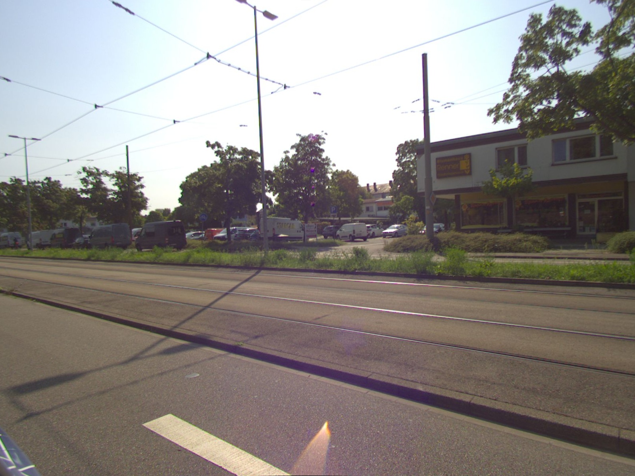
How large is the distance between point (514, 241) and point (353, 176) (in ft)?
128

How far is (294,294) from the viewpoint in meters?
8.96

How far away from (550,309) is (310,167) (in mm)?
29855

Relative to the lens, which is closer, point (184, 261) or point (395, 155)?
point (184, 261)

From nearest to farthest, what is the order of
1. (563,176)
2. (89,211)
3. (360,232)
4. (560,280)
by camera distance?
1. (560,280)
2. (563,176)
3. (360,232)
4. (89,211)

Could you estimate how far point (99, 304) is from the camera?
8.58m

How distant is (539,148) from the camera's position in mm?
24279

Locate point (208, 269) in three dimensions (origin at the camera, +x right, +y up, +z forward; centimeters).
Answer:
(-430, -123, 1560)

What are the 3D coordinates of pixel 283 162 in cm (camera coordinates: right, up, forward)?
(-294, 633, 3429)

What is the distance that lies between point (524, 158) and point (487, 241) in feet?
29.5

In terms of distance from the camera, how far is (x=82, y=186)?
4625 centimetres

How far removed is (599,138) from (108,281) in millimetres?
25679

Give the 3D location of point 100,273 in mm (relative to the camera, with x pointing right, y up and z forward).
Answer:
(-9137, -1442, 16450)

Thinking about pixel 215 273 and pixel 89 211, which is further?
pixel 89 211

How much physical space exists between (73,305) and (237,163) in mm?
26957

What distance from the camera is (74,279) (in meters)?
14.3

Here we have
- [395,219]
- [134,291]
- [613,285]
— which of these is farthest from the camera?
[395,219]

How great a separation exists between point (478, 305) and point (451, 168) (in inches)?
870

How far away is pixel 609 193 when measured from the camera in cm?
2425

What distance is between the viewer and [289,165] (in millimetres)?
34544

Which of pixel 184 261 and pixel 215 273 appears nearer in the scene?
pixel 215 273

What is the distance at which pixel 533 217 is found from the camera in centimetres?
2943

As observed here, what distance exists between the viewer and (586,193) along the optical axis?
24.9m
